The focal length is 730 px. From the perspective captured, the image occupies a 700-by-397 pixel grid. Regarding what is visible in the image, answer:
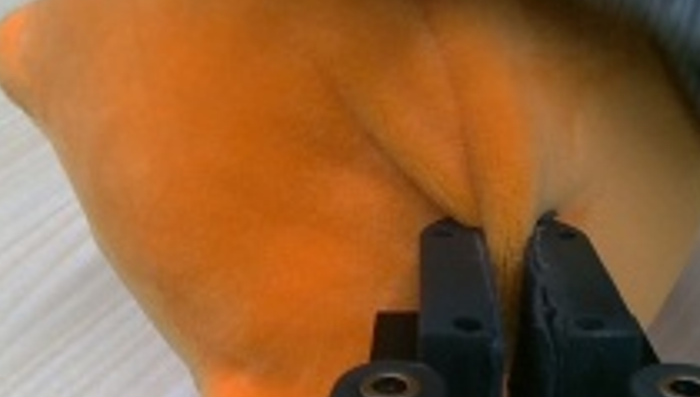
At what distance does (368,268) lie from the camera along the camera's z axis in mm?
99

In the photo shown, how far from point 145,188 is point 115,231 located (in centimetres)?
1.1

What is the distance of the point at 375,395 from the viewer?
70 millimetres

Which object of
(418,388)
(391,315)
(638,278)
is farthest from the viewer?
(638,278)

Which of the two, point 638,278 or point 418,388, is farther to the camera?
point 638,278

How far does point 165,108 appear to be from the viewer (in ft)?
0.338

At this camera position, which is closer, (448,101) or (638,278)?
(448,101)

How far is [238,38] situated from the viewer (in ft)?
0.381

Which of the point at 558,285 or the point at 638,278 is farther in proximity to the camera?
the point at 638,278

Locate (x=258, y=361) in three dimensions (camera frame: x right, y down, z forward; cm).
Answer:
(-1.3, 2.4, 10.6)

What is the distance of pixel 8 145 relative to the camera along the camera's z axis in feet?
0.939

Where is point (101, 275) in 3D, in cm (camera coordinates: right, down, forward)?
(-7.4, 2.4, 22.9)

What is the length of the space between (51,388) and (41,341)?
0.057 feet

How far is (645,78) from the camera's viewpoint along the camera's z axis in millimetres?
103

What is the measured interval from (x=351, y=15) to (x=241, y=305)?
0.045 m

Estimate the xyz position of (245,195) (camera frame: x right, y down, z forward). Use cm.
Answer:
(-1.4, 0.0, 10.1)

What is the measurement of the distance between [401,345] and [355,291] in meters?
0.017

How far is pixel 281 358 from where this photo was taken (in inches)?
4.12

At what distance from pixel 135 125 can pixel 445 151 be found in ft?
0.142

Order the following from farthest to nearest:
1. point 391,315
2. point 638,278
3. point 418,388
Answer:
point 638,278 > point 391,315 > point 418,388

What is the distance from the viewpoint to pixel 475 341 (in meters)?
0.074

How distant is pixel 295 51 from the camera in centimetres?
11.4
